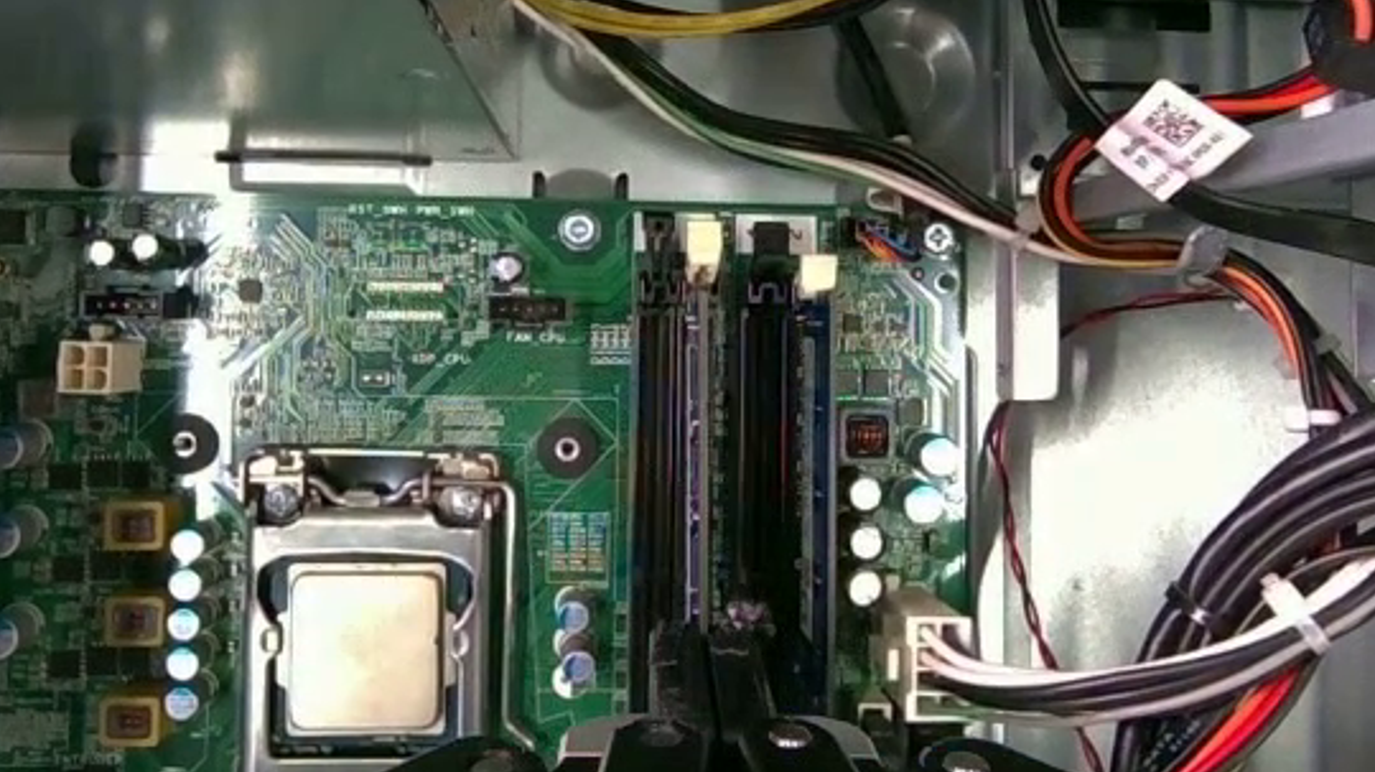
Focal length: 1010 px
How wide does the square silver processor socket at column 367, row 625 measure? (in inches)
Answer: 1.2 inches
